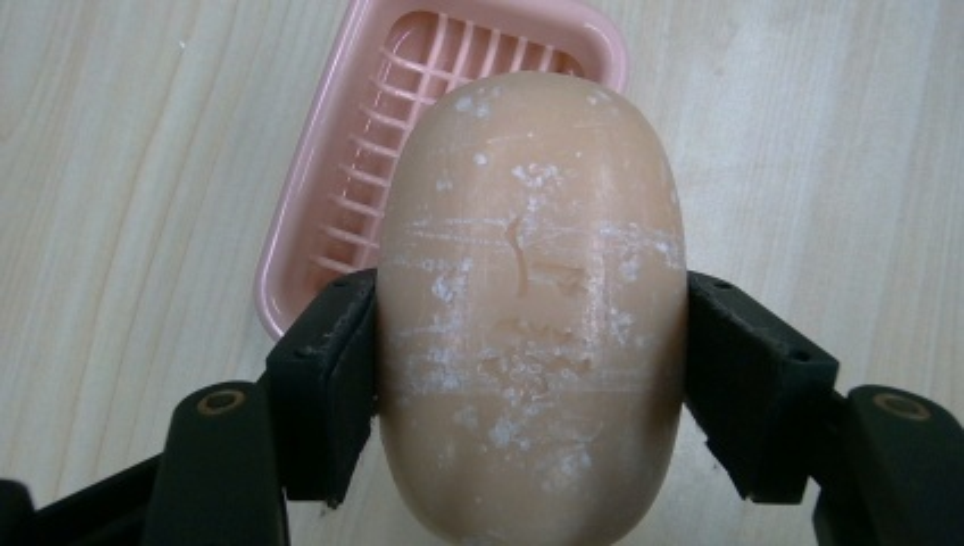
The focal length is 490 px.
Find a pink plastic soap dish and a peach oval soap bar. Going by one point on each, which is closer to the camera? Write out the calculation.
Pink plastic soap dish: pixel (417, 46), depth ≈ 16.2 cm
Peach oval soap bar: pixel (533, 267), depth ≈ 7.3 cm
Compare the depths: 7.3 < 16.2
Closer to the camera: peach oval soap bar
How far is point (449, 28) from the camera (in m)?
0.159
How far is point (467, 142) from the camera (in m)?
0.077
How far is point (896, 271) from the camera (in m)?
0.169
